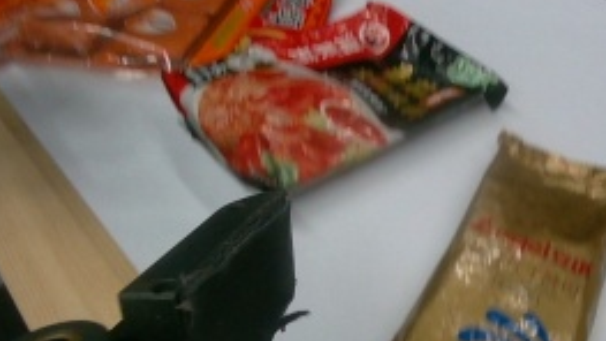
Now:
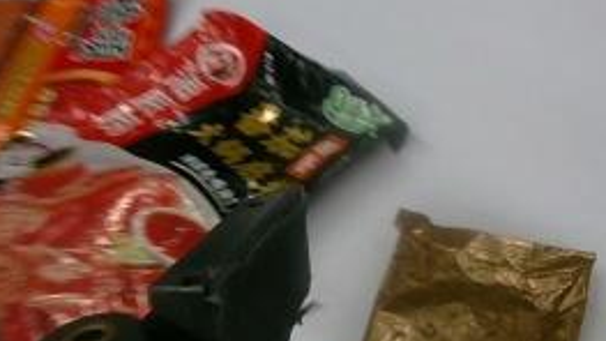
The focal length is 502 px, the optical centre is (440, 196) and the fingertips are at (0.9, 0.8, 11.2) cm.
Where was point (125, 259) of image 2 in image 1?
[315, 124]
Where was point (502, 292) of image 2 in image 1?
[569, 193]
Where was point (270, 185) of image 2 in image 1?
[408, 108]
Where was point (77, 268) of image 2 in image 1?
[287, 121]
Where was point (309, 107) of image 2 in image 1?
[437, 69]
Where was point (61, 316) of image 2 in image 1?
[275, 144]
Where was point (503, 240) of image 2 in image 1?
[572, 163]
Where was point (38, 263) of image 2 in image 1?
[262, 114]
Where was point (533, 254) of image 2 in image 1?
[592, 174]
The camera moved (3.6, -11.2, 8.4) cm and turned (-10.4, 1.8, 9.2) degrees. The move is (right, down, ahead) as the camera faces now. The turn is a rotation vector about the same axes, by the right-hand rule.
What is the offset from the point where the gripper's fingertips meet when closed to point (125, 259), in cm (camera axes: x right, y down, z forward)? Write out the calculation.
In image 1: (315, 124)
Lens distortion: small
Without the rotation = (315, 124) rotated by (10.4, -1.8, -9.2) degrees = (275, 51)
Disparity in y = 51 − 259 = -208 px
Pixels from centre = 51 − 196 = -145 px
Depth = (focal length × move down − pixels from centre × move ahead) ÷ disparity = (502 × (-11.2) − (-145) × 8.4) ÷ (-208) = (-5622.4 − (-1218)) ÷ (-208) = -4404.4 ÷ (-208) = 21.2 cm
Right of the camera = (x − centre x) × depth ÷ focal length = (125 − 440) × 21.2 ÷ 502 = -13.3 cm
Down from the camera = (y − centre y) × depth ÷ focal length = (259 − 196) × 21.2 ÷ 502 = 2.7 cm
Offset = (right, down, depth) − fingertips = (-13.3, 2.7, 21.2) − (0.9, 0.8, 11.2) = (-14.2, 1.9, 10.0) cm
If I closed now, would that point be between the fingertips? no
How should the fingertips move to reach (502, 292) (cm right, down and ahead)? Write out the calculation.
In image 1: (569, 193)
Lens distortion: small
Without the rotation = (569, 193) rotated by (10.4, -1.8, -9.2) degrees = (545, 82)
Disparity in y = 82 − 292 = -210 px
Pixels from centre = 82 − 196 = -114 px
Depth = (focal length × move down − pixels from centre × move ahead) ÷ disparity = (502 × (-11.2) − (-114) × 8.4) ÷ (-210) = (-5622.4 − (-957.6)) ÷ (-210) = -4664.8 ÷ (-210) = 22.2 cm
Right of the camera = (x − centre x) × depth ÷ focal length = (502 − 440) × 22.2 ÷ 502 = 2.7 cm
Down from the camera = (y − centre y) × depth ÷ focal length = (292 − 196) × 22.2 ÷ 502 = 4.2 cm
Offset = (right, down, depth) − fingertips = (2.7, 4.2, 22.2) − (0.9, 0.8, 11.2) = (1.8, 3.4, 11.0) cm
If I closed now, would that point be between the fingertips? no
